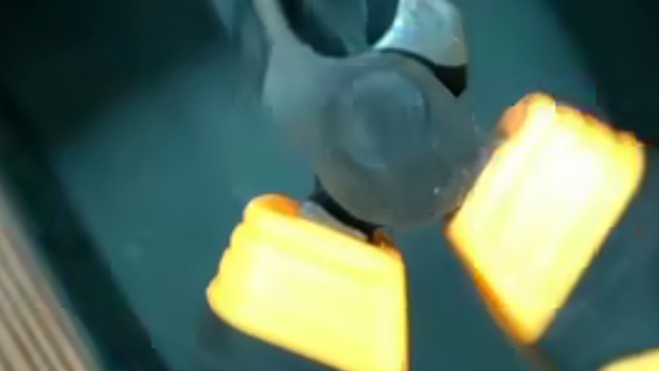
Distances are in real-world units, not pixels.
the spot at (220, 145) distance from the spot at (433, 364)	0.10 meters
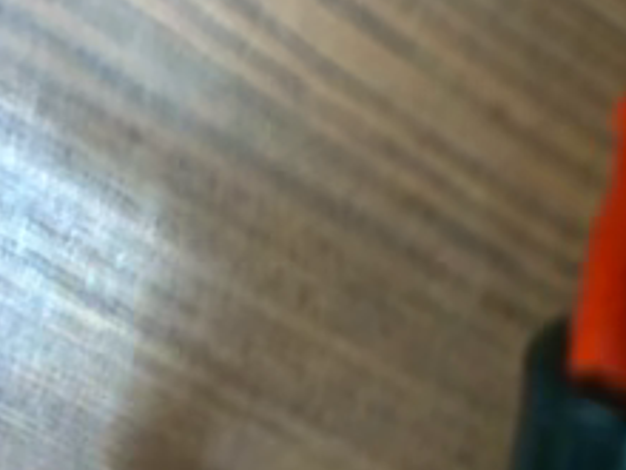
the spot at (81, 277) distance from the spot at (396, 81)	0.04 meters
